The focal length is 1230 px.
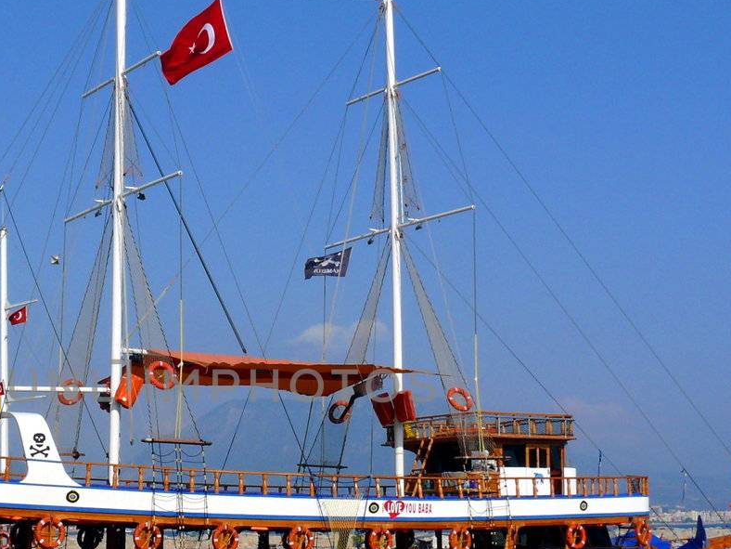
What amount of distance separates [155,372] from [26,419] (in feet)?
15.8

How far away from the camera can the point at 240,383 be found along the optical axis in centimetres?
3026

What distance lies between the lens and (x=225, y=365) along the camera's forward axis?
29.4 meters

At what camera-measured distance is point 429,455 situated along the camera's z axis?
3333cm

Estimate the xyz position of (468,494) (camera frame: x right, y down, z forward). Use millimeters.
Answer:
(2536, 5417, 30521)

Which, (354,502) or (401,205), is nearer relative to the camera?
(354,502)

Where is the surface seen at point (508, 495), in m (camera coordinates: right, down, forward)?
(3.58, 5.56, 31.28)

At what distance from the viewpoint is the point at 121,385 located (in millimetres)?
27477

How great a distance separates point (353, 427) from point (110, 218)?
9.22 m

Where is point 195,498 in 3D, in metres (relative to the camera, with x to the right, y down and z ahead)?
(-3.57, 4.72, 25.60)

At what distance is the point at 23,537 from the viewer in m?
26.5

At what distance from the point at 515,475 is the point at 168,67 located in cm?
1340

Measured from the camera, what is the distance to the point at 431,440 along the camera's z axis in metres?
32.8

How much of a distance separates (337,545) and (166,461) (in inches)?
170

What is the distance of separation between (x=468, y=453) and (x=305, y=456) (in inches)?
167

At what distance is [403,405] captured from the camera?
32.9m

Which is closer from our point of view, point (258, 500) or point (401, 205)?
point (258, 500)

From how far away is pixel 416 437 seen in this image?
33232 millimetres

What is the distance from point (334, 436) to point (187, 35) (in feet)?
36.6

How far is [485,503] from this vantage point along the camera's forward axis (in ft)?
99.3
